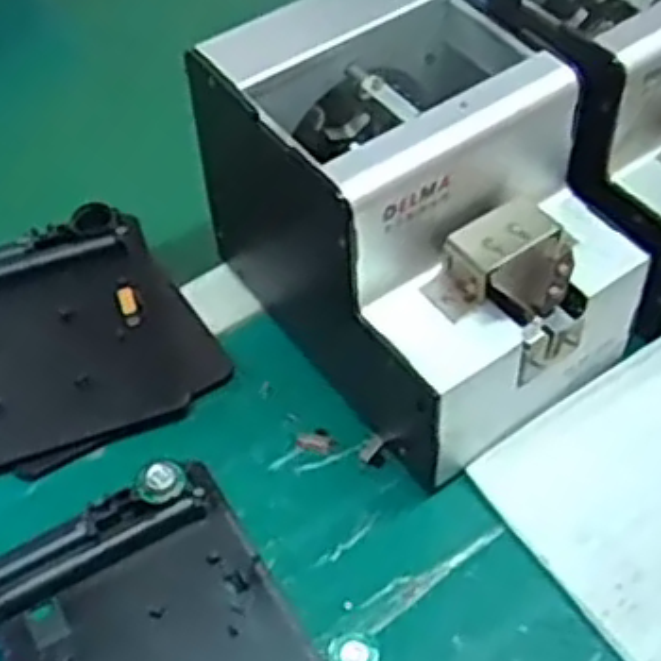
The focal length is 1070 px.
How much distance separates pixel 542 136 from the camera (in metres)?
0.493

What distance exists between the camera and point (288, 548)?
47.8 centimetres

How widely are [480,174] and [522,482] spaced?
0.464 ft

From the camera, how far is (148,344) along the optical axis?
538mm

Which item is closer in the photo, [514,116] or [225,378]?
[514,116]

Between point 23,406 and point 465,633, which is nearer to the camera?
point 465,633

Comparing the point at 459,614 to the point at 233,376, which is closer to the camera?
the point at 459,614

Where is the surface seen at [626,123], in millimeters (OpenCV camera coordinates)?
(137, -96, 486)

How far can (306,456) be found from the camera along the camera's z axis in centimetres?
50.6

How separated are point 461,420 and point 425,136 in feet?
0.441

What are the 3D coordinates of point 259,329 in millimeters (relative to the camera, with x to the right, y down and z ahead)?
(-36, -1, 551)

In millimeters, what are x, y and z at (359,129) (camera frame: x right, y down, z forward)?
(14, -99, 522)

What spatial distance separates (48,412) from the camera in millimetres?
518

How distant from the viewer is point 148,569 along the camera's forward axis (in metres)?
0.468

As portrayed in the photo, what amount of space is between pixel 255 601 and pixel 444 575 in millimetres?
83

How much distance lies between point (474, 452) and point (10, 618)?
21.4 centimetres

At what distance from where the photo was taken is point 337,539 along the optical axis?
18.95 inches

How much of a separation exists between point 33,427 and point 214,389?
8.6 cm

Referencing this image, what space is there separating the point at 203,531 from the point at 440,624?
0.364ft

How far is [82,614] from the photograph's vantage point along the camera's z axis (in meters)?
0.458

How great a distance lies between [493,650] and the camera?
44.8 cm
